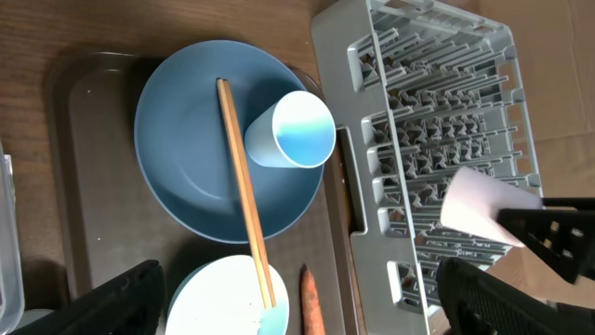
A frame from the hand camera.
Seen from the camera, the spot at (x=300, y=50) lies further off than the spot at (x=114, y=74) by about 14.0 cm.
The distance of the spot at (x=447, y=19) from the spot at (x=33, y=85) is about 57.5 cm.
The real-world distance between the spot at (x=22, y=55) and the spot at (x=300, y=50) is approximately 29.7 cm.
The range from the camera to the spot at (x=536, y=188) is 65.2 cm.
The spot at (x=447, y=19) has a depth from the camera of 51.3 cm.
